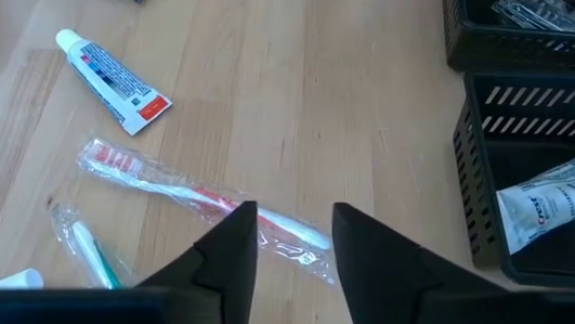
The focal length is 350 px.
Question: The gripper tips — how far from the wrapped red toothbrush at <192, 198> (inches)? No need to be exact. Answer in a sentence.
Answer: I'd put it at 5 in.

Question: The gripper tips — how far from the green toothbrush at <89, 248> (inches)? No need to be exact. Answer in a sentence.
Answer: I'd put it at 6 in.

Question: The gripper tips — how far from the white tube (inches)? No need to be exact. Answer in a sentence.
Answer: I'd put it at 8 in.

